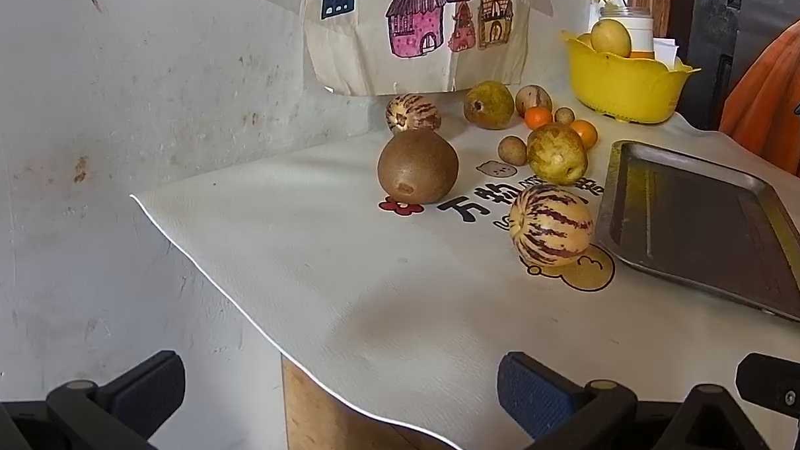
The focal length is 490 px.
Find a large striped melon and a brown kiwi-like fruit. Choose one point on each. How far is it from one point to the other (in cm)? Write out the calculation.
Large striped melon: pixel (551, 224), depth ≈ 26.0 cm
Brown kiwi-like fruit: pixel (419, 162), depth ≈ 33.6 cm
Offset across the image ≈ 7.9 cm
Depth offset = 33.6 − 26.0 = 7.6 cm
Distance = √(offset across the image² + depth offset²) = √(7.9² + 7.6²) = 11.0 cm
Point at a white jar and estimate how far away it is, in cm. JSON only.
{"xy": [635, 18], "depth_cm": 54.0}
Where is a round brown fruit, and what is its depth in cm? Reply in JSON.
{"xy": [510, 149], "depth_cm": 43.0}
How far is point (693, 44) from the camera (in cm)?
74.7
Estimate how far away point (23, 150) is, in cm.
29.2
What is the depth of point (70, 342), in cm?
37.1
